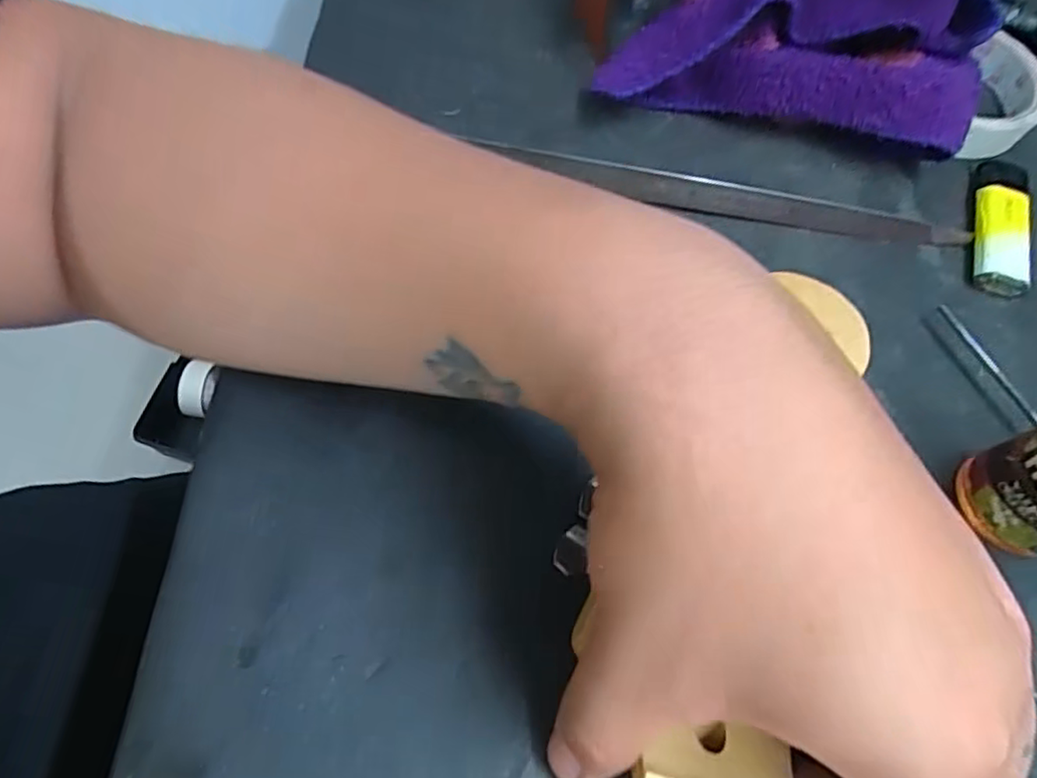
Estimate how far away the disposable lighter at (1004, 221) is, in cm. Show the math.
Opposite edges: (1001, 162), (1000, 296)
Real span ≈ 6.3 cm
Apparent span = √((1001 - 1000)² + (296 - 162)²) = 134 px
Focal length ≈ 610 px
Depth = focal length · real span / apparent span = 610 · 6.3 / 134 = 28.7 cm
